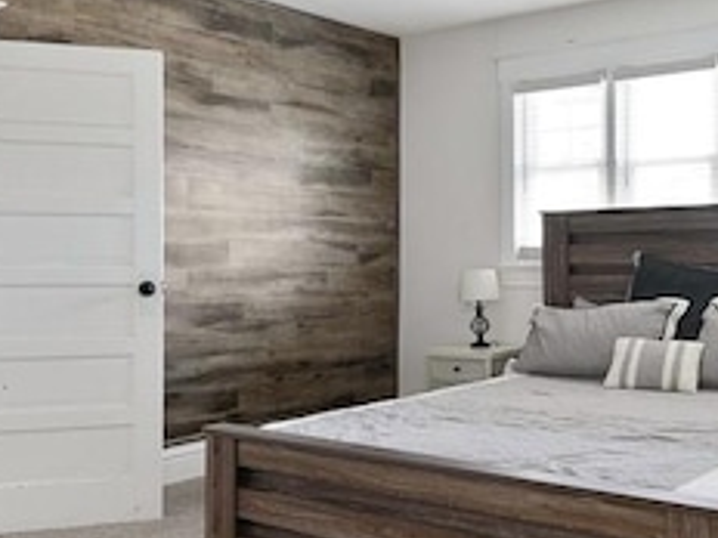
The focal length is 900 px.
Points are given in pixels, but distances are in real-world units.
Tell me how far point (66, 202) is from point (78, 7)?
1002 millimetres

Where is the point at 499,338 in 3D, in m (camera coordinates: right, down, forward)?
(0.86, 0.42, 5.38)

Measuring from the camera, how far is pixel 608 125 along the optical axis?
4.83 meters

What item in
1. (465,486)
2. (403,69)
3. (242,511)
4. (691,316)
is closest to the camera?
(465,486)

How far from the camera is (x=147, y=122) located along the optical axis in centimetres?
430

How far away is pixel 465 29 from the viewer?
553 centimetres

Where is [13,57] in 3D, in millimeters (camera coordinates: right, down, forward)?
(-1360, -880, 4172)

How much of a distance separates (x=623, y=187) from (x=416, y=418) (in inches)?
82.8

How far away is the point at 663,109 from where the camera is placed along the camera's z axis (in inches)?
181

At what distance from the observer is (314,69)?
18.0ft

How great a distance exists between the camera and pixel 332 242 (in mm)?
5606

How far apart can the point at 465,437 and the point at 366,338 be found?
9.11ft

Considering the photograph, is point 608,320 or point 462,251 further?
point 462,251

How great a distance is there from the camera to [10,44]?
4175 millimetres

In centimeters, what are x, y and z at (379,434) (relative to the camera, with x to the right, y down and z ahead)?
(9, 56, 314)

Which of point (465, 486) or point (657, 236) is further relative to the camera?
point (657, 236)

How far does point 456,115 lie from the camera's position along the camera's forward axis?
5601 millimetres

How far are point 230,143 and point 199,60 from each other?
1.48 feet

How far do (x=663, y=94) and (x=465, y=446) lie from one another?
261 centimetres

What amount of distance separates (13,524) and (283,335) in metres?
1.69

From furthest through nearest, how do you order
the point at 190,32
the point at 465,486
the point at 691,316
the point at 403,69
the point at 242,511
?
the point at 403,69 > the point at 190,32 > the point at 691,316 > the point at 242,511 > the point at 465,486

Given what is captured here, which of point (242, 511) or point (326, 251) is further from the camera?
point (326, 251)

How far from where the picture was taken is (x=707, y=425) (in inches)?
118
